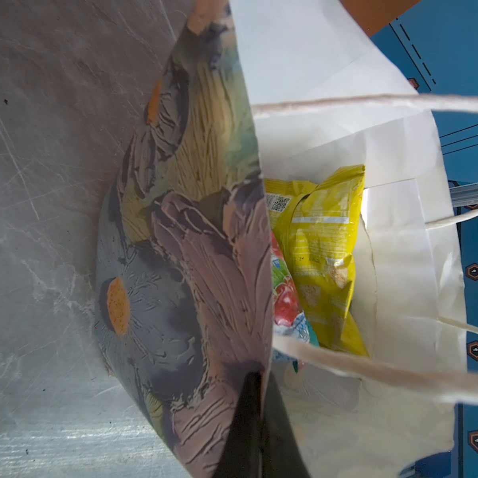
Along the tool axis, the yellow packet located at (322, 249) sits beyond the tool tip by 4.3 in.
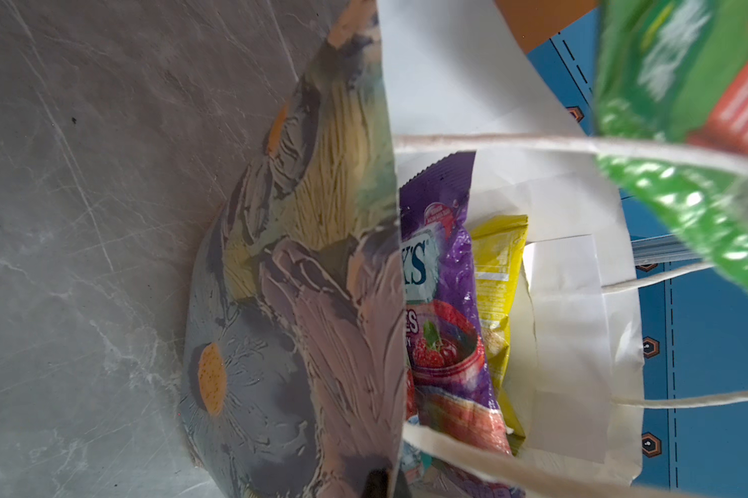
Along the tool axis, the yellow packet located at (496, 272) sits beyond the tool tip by 5.9 in.
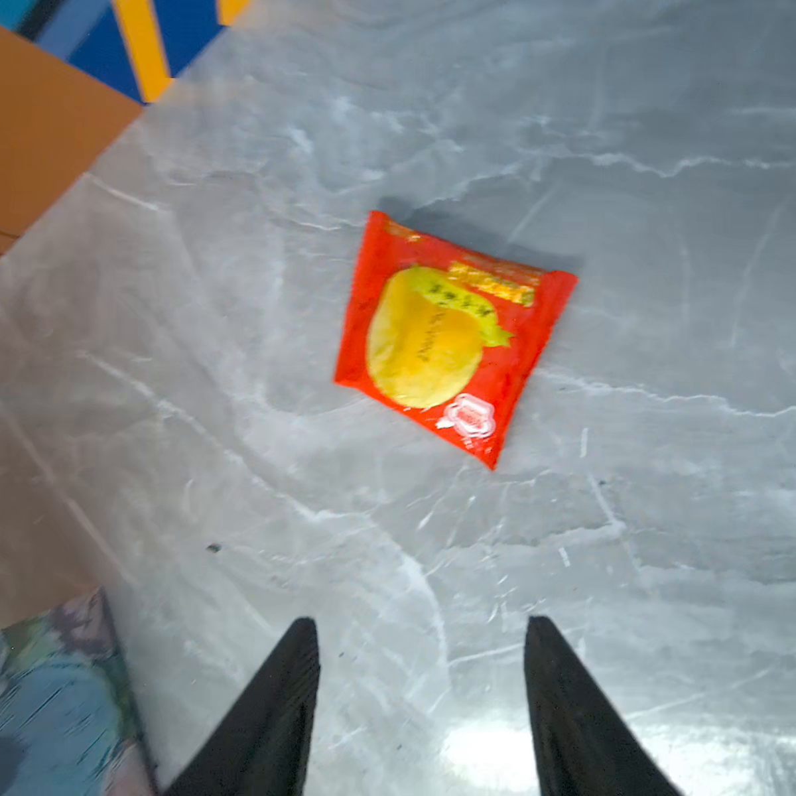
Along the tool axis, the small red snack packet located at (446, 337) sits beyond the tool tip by 5.1 in.
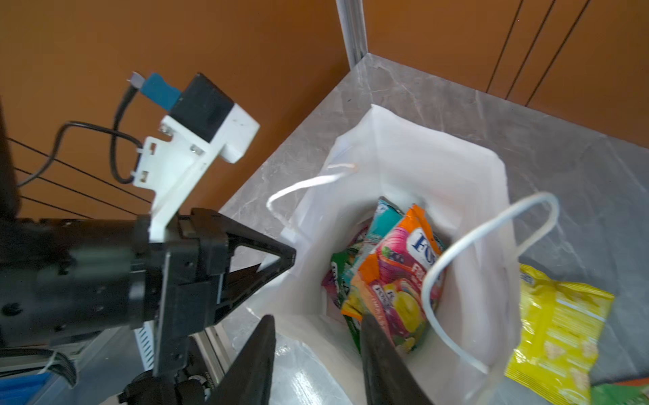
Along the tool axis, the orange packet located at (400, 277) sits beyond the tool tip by 6.0 in.
